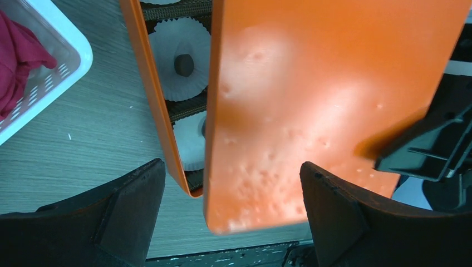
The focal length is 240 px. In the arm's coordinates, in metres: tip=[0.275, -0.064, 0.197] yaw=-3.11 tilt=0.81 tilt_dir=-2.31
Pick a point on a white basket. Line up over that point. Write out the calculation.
White basket: at (37, 14)
Where the gripper would land: (214, 152)
Gap right in the picture ≈ -0.082 m
Gap up in the picture ≈ 0.091 m
Picture right, in the arm's axes = (cos(yaw), sin(yaw)) = (cos(-3.11), sin(-3.11)) = (-1.000, -0.032)
Picture up, in the arm's axes = (-sin(yaw), cos(yaw)) = (0.032, -1.000)
Move = gap right × picture right + gap up × picture up = -0.082 × (-1.000, -0.032) + 0.091 × (0.032, -1.000) = (0.085, -0.088) m
New position = tip + move = (0.275, -0.064) + (0.085, -0.088) = (0.360, -0.152) m
Distance to move = √(0.085² + (-0.088)²) = 0.122 m
Lined up already (within 0.02 m)? 0.122 ≥ 0.02, so no
